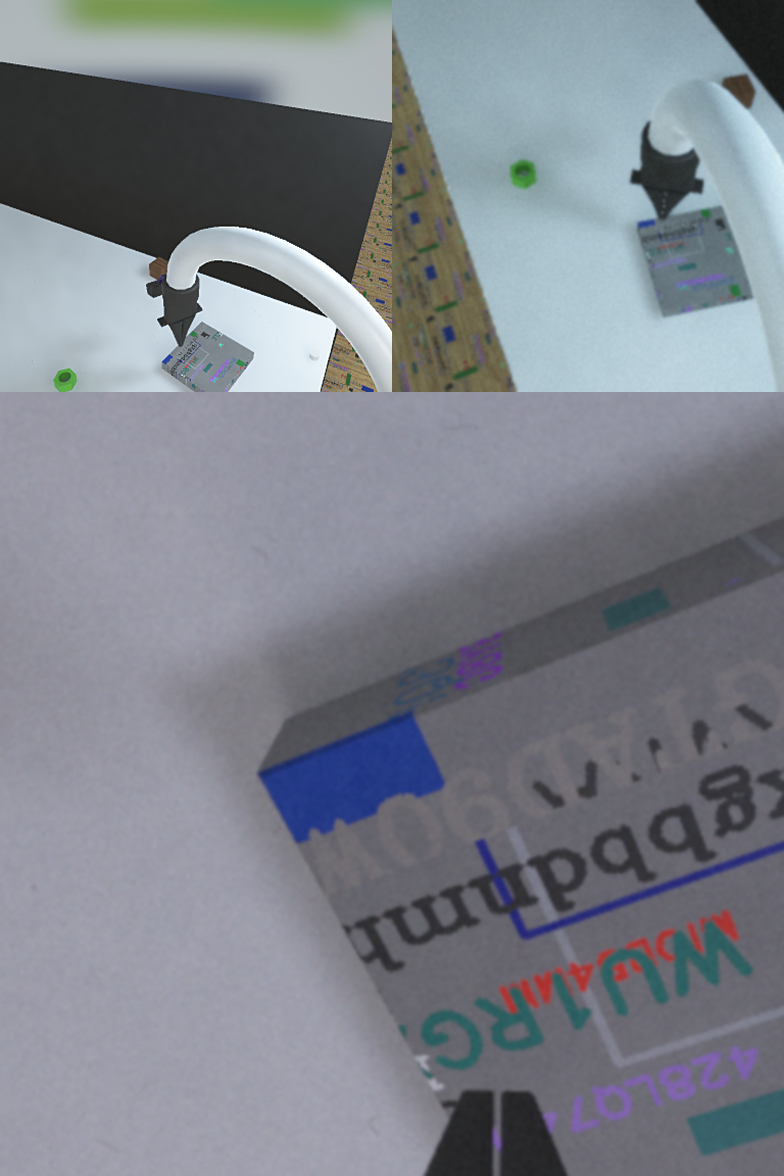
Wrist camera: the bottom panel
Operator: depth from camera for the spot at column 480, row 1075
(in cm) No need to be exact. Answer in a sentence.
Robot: The spot at column 480, row 1075 has a depth from the camera of 16 cm.
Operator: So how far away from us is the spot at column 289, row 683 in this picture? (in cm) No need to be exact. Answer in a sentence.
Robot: The range from the camera to the spot at column 289, row 683 is 16 cm.
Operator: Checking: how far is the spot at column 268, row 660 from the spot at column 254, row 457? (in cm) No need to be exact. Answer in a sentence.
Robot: In the real scene, the spot at column 268, row 660 and the spot at column 254, row 457 are separated by 3 cm, point to point.
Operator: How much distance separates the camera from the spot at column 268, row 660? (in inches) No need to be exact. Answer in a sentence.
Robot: From the lens, the spot at column 268, row 660 is about 6 in away.
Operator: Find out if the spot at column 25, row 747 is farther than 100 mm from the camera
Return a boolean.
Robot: true
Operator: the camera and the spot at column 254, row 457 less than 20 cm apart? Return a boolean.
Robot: true
